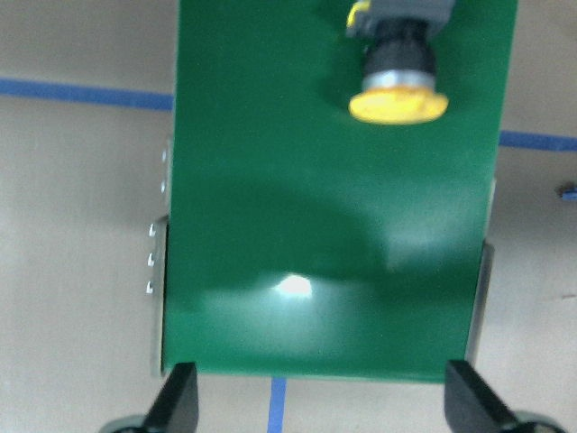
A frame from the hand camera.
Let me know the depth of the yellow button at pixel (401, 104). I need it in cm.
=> 17.6
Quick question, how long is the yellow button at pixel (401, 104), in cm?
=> 4.3
